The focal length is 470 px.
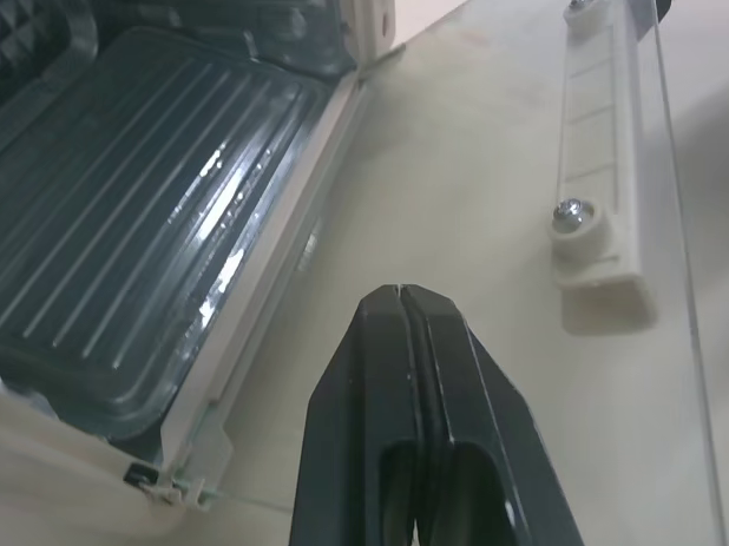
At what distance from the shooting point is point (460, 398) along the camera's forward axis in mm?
63

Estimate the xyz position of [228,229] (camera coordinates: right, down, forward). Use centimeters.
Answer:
(-6.7, -2.2, 23.1)

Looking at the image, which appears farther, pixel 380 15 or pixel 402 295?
pixel 380 15

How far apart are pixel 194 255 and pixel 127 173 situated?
0.072 metres

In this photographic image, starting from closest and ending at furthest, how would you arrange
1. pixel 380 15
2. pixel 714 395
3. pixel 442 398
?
pixel 442 398 → pixel 714 395 → pixel 380 15

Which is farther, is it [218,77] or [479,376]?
[218,77]

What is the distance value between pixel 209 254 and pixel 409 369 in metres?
0.176

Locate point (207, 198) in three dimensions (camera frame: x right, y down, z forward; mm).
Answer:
(-81, -39, 241)

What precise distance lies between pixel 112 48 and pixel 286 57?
0.119m

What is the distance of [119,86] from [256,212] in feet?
0.452

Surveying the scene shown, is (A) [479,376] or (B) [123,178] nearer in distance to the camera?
(A) [479,376]

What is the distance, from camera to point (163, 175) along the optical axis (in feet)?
0.817

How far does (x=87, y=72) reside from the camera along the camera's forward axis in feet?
0.963

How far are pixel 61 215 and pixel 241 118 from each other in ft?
0.358

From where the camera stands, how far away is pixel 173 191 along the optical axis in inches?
9.52

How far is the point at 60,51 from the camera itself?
29.7 cm

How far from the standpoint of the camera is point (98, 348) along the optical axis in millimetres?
195

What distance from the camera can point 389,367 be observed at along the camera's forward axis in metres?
0.066

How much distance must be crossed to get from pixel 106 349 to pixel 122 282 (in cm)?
3.3

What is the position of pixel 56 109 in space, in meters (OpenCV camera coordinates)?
(-0.185, -0.098, 0.276)

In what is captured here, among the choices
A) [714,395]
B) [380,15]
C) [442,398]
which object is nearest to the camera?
[442,398]

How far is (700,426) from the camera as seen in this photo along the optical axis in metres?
0.194

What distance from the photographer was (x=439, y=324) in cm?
7.3
